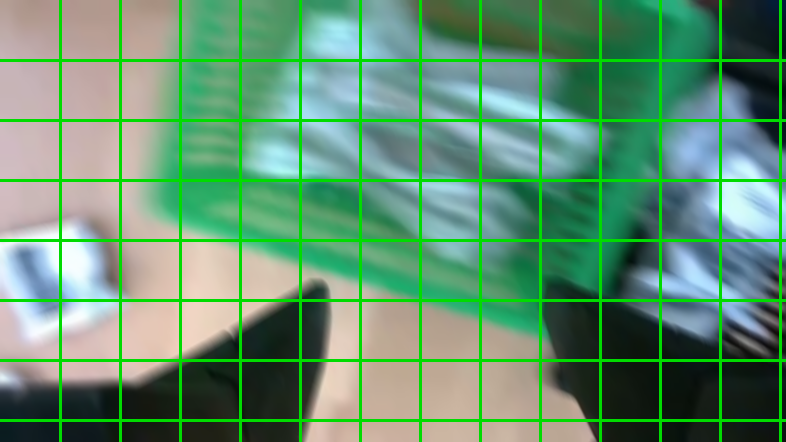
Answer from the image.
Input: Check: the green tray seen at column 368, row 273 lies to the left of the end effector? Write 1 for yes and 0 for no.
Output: 1
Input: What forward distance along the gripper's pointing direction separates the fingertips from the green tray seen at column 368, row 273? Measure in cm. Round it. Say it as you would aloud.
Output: two centimetres
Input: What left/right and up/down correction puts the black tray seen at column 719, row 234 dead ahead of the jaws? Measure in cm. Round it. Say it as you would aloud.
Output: right by twelve centimetres, up by zero centimetres
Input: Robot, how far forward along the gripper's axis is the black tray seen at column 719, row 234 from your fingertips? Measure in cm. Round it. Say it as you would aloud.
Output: five centimetres
